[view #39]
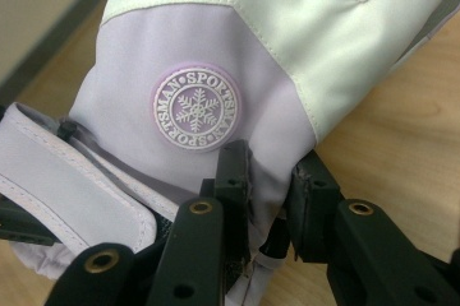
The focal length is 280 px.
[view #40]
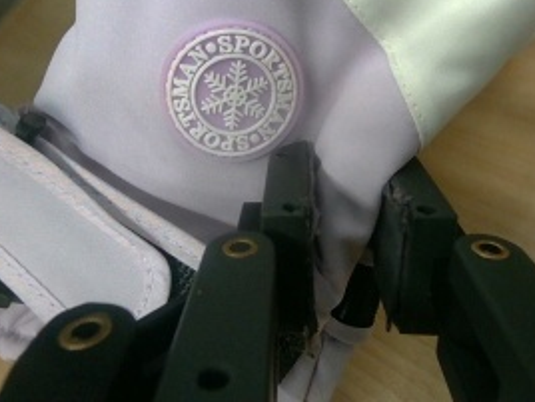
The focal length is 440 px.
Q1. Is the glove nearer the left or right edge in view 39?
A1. left

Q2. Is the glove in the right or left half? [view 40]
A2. left

